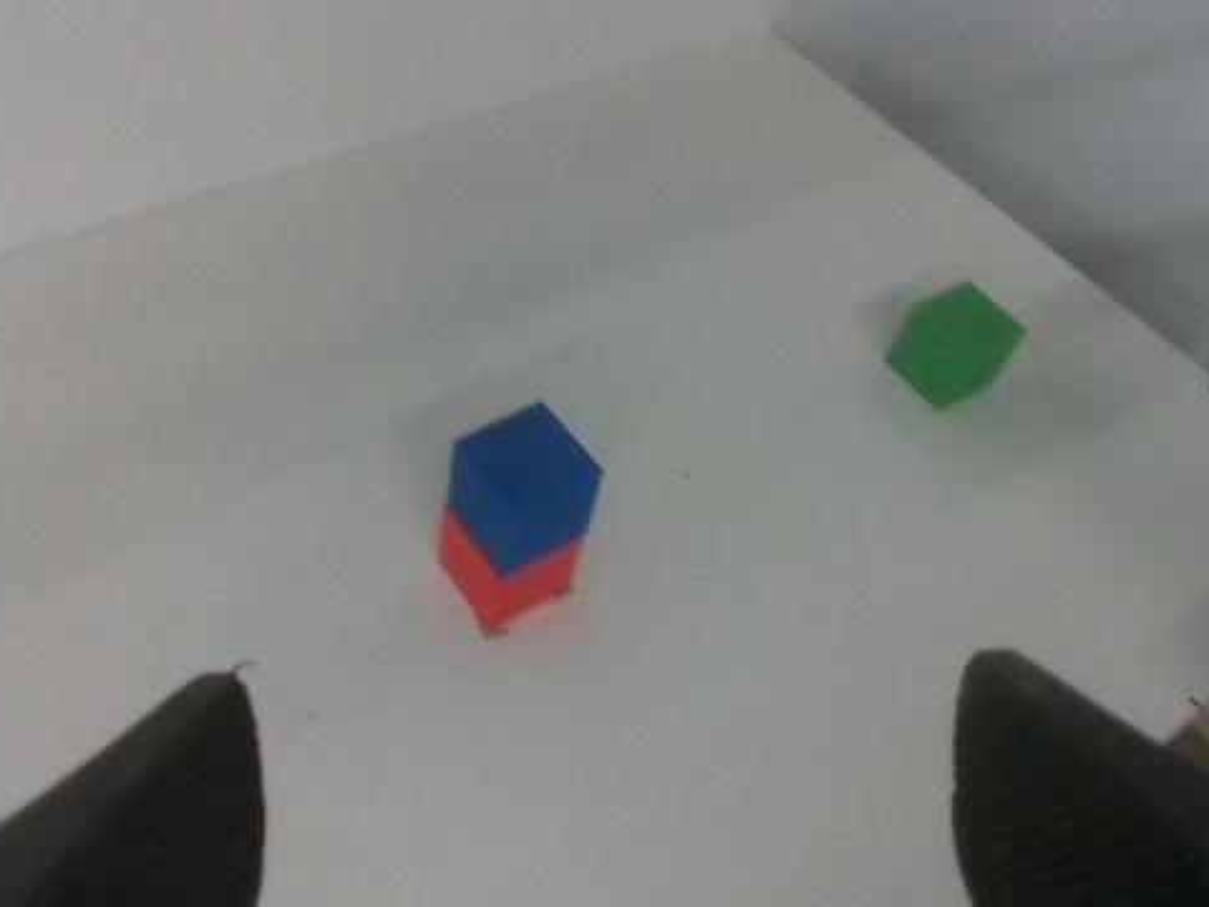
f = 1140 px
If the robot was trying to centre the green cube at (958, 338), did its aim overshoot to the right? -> No.
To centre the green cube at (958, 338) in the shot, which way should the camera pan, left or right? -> Right.
